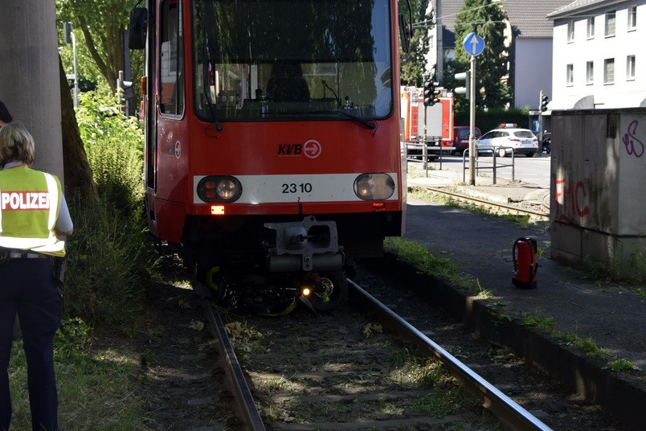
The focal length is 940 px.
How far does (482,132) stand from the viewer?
6417 centimetres

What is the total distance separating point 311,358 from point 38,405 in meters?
2.95

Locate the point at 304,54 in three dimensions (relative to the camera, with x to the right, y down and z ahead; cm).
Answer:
(-16, -139, 807)

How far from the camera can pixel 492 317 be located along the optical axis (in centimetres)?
790

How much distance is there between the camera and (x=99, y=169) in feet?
40.1

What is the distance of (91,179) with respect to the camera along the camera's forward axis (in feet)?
31.6

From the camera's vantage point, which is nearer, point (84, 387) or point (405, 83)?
point (84, 387)

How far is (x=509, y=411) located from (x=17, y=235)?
3.01 metres

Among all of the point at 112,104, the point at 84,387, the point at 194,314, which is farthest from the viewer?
the point at 112,104

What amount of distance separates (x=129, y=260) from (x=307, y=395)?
331cm

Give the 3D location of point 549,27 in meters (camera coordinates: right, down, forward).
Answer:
(17.22, -14.28, 71.13)

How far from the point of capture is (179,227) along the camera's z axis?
8.18 metres

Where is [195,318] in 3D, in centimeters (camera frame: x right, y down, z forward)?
(-123, 100, 904)

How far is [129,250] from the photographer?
8988 mm

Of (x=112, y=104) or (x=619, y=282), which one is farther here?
(x=112, y=104)

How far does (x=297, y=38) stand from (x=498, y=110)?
58.1 metres

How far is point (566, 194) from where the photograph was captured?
34.6ft

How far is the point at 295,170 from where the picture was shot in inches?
317

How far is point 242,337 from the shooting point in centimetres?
819

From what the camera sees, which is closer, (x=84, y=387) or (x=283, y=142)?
(x=84, y=387)

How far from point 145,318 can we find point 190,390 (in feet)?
7.00

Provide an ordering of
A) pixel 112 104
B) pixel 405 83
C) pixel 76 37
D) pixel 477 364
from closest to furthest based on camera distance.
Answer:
pixel 477 364 < pixel 112 104 < pixel 76 37 < pixel 405 83

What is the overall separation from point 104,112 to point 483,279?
9368 mm
